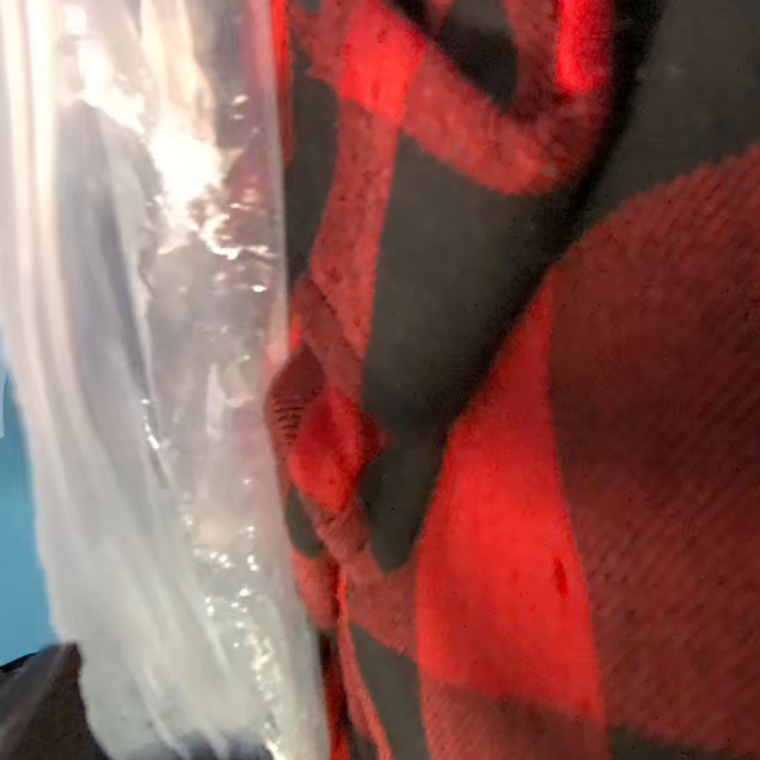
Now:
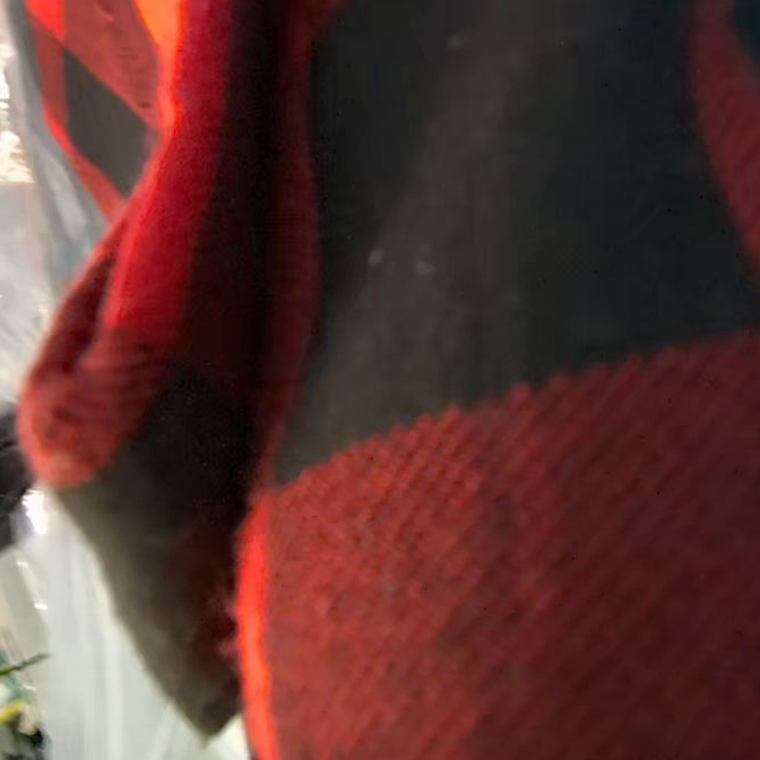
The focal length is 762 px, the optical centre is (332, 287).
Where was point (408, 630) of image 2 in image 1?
moved
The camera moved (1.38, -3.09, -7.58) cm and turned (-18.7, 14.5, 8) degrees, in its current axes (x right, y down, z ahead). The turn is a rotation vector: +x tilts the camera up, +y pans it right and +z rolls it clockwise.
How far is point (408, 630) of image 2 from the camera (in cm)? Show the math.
In image 1: it moved, so can't triangulate
Depth ≈ 5.2 cm
